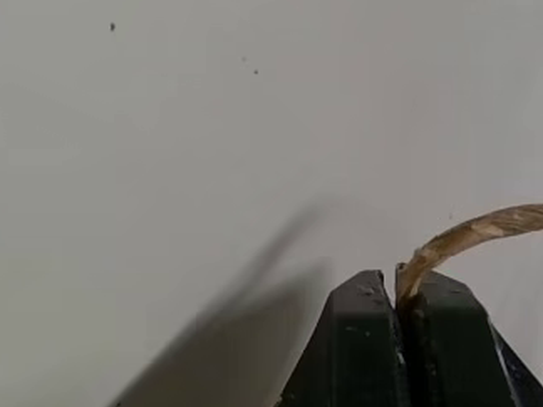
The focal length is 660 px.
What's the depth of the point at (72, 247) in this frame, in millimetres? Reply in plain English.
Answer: The point at (72, 247) sits about 74 mm away.
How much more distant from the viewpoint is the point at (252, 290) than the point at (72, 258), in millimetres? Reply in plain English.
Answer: Just about 25 mm.
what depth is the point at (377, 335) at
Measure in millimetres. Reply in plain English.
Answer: The camera is 73 mm from the point at (377, 335).
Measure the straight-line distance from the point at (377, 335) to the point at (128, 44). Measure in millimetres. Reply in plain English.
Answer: About 44 mm.
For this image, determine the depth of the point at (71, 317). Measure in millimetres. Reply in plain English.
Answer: It's 74 mm away.
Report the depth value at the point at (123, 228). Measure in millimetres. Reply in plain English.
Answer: Roughly 79 mm.
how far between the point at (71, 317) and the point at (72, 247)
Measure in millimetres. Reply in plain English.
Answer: Estimated: 8 mm.
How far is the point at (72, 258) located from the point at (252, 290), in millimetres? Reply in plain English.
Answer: Straight line: 32 mm.
